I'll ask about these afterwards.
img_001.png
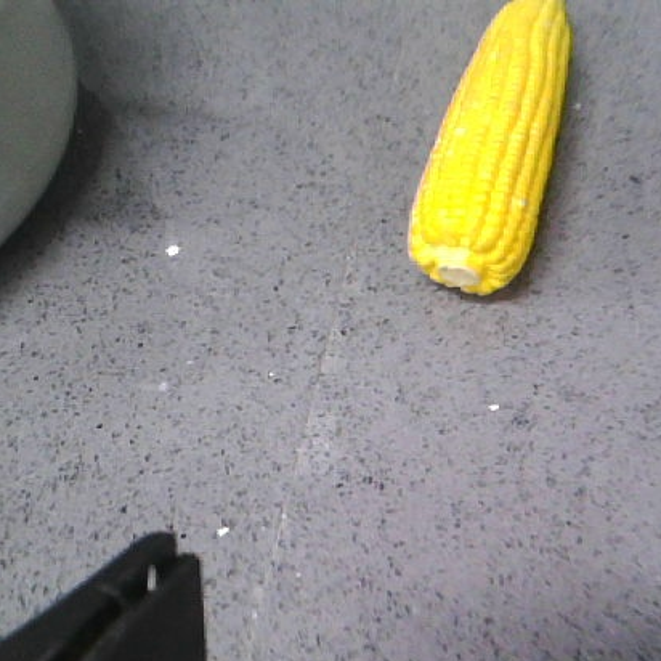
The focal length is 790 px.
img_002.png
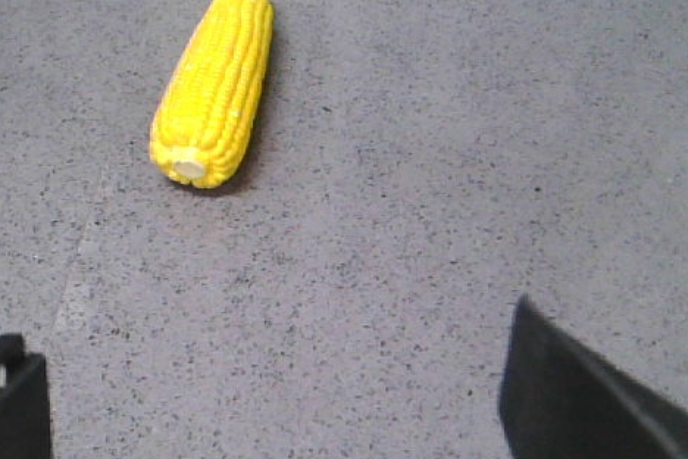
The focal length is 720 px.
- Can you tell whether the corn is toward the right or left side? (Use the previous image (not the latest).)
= right
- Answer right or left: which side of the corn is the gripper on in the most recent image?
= right
